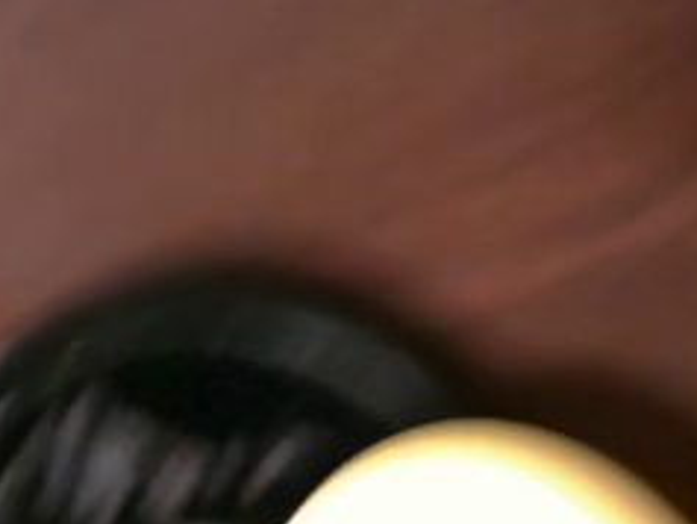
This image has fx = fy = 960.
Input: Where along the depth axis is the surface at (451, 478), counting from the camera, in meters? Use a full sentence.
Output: In this image, the depth of the surface at (451, 478) is roughly 0.276 m.
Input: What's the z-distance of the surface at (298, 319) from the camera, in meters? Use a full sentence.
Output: The camera sees the surface at (298, 319) at a depth of 0.355 m.
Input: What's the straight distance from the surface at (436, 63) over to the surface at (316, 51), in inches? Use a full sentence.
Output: The distance from the surface at (436, 63) to the surface at (316, 51) is 2.2 in.
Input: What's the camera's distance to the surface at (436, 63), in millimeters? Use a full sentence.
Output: The distance from the camera to the surface at (436, 63) is 356 mm.
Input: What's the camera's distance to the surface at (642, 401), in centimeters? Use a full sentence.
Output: The range from the camera to the surface at (642, 401) is 28.5 cm.
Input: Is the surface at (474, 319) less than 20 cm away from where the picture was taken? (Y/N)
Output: N.
